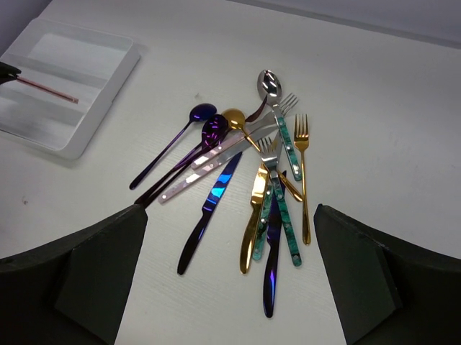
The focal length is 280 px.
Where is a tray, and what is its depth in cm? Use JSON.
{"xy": [106, 106], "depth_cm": 53.1}
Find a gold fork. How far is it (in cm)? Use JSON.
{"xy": [303, 180], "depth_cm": 44.4}
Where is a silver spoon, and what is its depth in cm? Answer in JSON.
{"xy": [269, 83], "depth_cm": 50.1}
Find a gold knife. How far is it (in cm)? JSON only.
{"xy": [253, 219], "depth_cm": 42.7}
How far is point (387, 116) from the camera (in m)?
0.47
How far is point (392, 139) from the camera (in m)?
0.46
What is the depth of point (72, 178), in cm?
49.3
